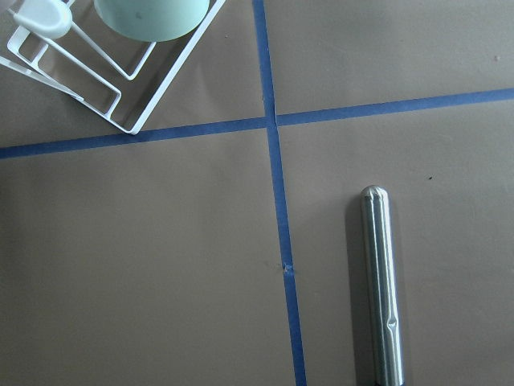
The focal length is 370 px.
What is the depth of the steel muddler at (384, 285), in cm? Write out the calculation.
Actual span ≈ 2.3 cm
Endpoints: (368, 287), (395, 285)
Span in the image = √((395 - 368)² + (287 - 285)²) = 27 px
Depth = focal length × actual span / span in the image = 370 × 2.3 / 27 = 31.5 cm
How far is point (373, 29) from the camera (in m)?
0.332
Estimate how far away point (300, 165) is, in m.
0.337
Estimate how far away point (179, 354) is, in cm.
34.5
